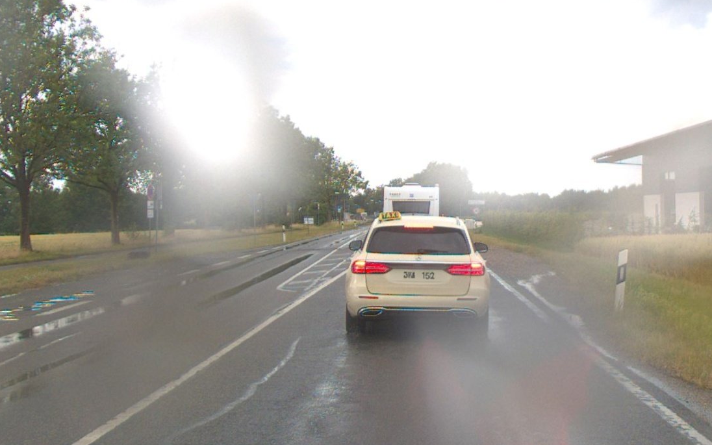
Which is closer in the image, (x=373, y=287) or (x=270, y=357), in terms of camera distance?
(x=270, y=357)

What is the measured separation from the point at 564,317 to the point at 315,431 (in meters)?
8.52

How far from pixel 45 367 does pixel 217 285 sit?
39.7ft

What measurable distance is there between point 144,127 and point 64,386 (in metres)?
53.3

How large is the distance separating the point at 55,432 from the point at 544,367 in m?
4.72

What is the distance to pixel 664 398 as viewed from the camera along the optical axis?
27.9ft

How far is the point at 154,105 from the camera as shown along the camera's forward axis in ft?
218

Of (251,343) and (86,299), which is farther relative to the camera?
(86,299)

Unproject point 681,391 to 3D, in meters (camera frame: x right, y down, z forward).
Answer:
(2.81, 1.39, 8.90)

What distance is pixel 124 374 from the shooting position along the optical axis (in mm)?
10340

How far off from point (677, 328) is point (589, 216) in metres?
38.9

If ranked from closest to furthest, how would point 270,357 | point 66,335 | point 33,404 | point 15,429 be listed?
point 15,429
point 33,404
point 270,357
point 66,335

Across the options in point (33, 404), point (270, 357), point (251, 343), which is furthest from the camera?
point (251, 343)

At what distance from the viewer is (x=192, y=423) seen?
25.3ft

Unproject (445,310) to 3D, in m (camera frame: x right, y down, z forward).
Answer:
(1.06, 0.99, 12.36)

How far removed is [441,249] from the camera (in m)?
12.5

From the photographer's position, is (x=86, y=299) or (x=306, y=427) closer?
(x=306, y=427)

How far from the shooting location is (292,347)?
39.4 feet

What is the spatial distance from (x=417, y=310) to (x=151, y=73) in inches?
2104

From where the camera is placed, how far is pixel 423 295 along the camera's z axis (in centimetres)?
1240

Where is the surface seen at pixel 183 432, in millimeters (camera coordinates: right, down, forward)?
(-1188, 1381, 7378)

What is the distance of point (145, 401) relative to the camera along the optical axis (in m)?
8.75

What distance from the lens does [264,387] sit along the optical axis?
9277mm
